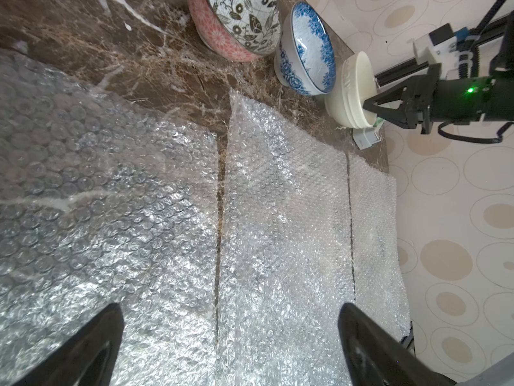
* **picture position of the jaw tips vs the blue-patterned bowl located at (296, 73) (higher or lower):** Lower.
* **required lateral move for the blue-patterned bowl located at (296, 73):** Right.
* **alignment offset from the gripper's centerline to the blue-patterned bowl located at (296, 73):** Right: 8.8 centimeters / up: 9.2 centimeters.
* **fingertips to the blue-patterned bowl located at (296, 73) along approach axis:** 25.7 centimeters.
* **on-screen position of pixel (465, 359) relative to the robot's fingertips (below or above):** Below.
